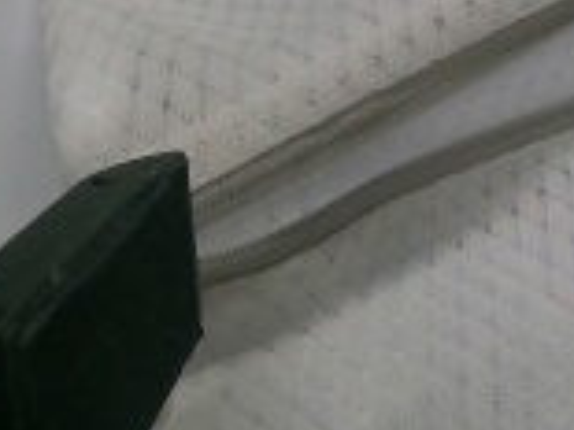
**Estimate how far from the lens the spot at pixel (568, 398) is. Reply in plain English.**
The spot at pixel (568, 398) appears at a camera distance of 5.2 inches.

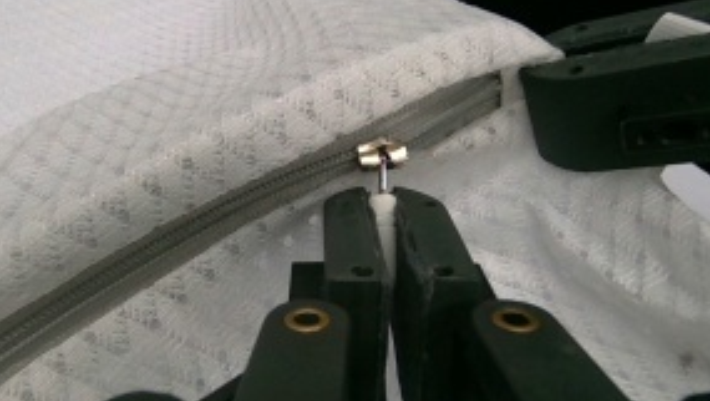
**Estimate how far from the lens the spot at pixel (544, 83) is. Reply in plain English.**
The spot at pixel (544, 83) appears at a camera distance of 4.8 inches.

